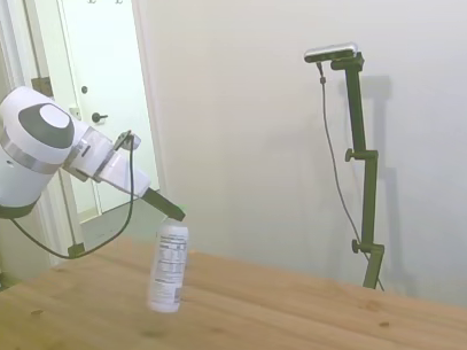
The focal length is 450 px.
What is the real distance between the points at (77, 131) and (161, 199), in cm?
18.2
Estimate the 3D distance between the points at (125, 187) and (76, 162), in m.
0.101
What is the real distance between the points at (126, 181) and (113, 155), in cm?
4.7
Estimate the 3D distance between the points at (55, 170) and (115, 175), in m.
0.088
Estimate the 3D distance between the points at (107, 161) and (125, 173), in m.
0.037
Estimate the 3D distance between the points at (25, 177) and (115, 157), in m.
0.135
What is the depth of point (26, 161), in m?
0.637
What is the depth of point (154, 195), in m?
0.782
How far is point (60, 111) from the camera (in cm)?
69.2
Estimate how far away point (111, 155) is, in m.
0.705
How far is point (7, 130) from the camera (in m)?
0.645
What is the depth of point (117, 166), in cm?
69.7
